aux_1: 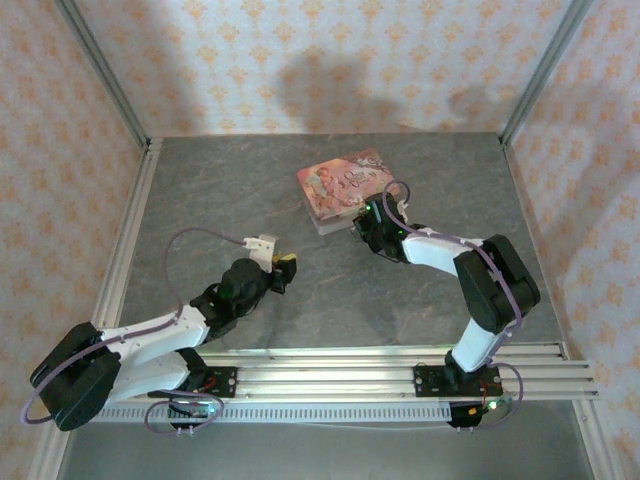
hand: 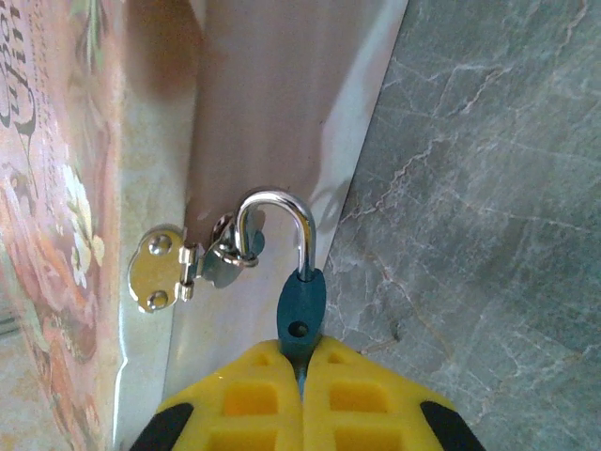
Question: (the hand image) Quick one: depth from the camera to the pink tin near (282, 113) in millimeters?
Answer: The pink tin near (282, 113) lies at roughly 91mm from the camera.

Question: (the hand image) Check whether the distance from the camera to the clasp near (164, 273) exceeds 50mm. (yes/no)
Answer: yes

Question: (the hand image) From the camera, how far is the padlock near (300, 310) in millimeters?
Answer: The scene depth at the padlock near (300, 310) is 88mm.

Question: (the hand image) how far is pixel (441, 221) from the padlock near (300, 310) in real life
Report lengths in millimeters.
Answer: The distance from the padlock near (300, 310) to pixel (441, 221) is 57mm.

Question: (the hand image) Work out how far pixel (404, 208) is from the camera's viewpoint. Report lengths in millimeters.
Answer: The range from the camera to pixel (404, 208) is 124mm.

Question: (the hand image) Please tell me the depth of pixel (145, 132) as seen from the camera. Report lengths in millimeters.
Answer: Along the camera's viewing axis, pixel (145, 132) is 67mm out.

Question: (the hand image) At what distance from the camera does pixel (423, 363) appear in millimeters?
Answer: From the lens, pixel (423, 363) is about 129mm away.

